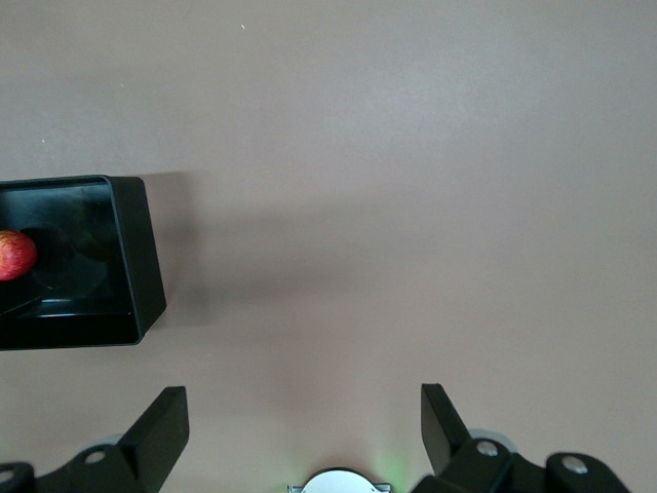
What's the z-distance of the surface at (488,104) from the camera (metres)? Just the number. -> 0.555
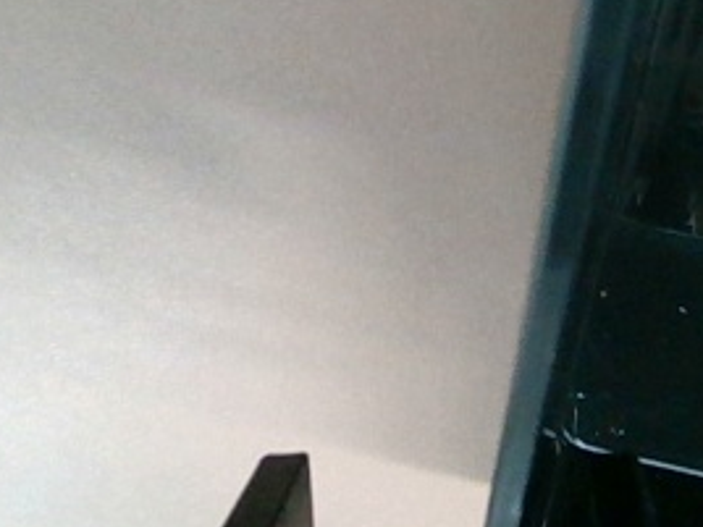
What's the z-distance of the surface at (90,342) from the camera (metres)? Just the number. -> 0.304
